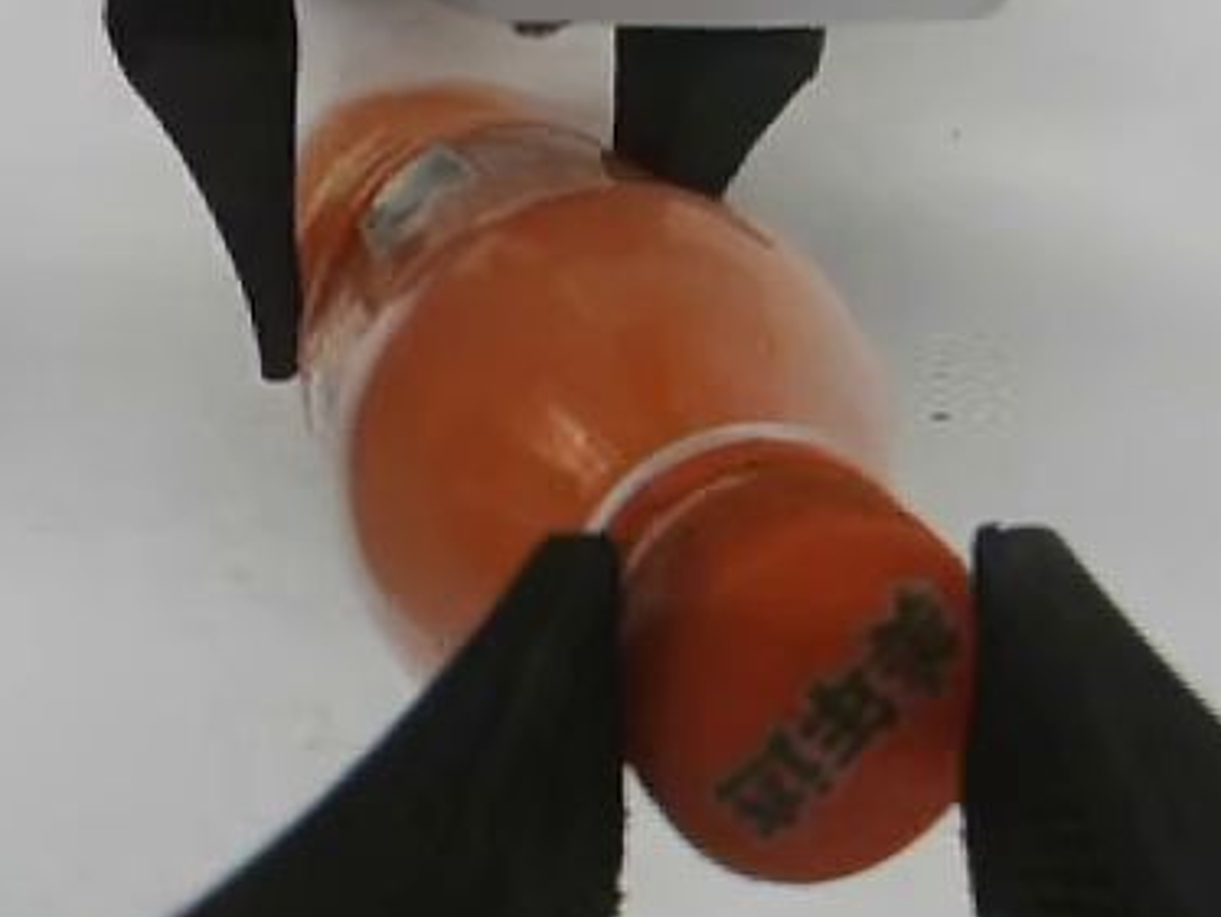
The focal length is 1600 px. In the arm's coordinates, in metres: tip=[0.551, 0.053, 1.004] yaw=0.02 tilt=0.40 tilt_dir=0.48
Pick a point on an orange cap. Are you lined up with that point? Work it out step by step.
Orange cap: pixel (814, 696)
Where the gripper would land: (801, 660)
Error right in the picture ~ -0.001 m
Error up in the picture ~ 0.000 m
Picture right, in the arm's axes = (cos(yaw), sin(yaw)) = (cos(0.02), sin(0.02)) = (1.000, 0.020)
Picture up, in the arm's axes = (-sin(yaw), cos(yaw)) = (-0.020, 1.000)
Move = error right * picture right + error up * picture up = -0.001 * (1.000, 0.020) + 0.000 * (-0.020, 1.000) = (-0.001, 0.000) m
New position = tip + move = (0.551, 0.053) + (-0.001, 0.000) = (0.550, 0.053) m
Distance to move = sqrt((-0.001)**2 + 0.000**2) = 0.001 m
Lined up (within 0.02 m)? 0.001 < 0.02, so yes
